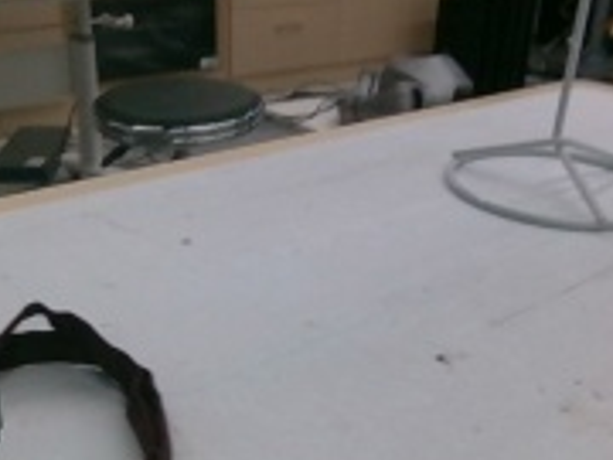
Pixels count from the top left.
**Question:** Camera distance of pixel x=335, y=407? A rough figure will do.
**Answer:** Close to 27 centimetres.

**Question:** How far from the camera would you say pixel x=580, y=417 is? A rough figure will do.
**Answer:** Pixel x=580, y=417 sits about 27 centimetres away.

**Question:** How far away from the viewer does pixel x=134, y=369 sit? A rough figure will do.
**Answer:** 26 centimetres.

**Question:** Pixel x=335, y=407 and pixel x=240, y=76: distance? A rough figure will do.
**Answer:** That's roughly 288 centimetres.

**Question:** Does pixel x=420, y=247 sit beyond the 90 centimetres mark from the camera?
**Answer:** Nope.

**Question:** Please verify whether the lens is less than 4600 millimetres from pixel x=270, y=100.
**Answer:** Yep.

